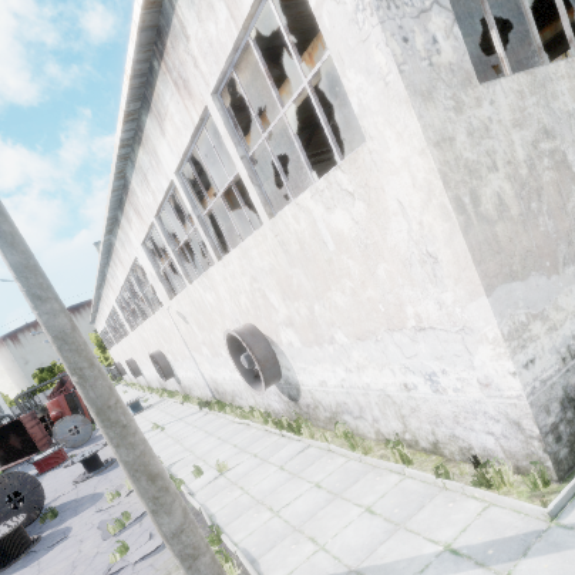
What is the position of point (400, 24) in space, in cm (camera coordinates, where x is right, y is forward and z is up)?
(138, 570, 306)

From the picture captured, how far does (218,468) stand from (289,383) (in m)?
3.08

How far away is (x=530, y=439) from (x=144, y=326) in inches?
1099

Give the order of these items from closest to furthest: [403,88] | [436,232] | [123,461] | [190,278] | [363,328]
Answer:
[403,88] → [436,232] → [123,461] → [363,328] → [190,278]

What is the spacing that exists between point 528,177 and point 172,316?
18293mm

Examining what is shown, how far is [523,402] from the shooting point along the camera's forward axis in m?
5.71

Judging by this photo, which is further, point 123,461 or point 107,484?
point 107,484

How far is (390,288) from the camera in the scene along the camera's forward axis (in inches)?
286

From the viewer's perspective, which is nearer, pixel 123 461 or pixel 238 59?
pixel 123 461

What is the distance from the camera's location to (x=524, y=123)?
6.39 metres

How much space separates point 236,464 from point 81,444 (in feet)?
70.5

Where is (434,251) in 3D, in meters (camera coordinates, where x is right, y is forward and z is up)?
(2.02, 6.11, 0.48)

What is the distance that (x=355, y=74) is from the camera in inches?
244

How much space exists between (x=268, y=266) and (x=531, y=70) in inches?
251

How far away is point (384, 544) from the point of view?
6.26 m

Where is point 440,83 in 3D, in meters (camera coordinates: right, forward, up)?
(1.93, 5.83, 2.50)

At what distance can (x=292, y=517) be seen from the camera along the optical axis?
836 cm

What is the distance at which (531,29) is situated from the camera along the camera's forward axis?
7.06m

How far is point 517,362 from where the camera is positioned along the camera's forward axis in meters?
5.67

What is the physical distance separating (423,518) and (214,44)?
8.81 m

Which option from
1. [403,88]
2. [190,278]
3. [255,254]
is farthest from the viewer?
[190,278]

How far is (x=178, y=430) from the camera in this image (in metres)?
20.8
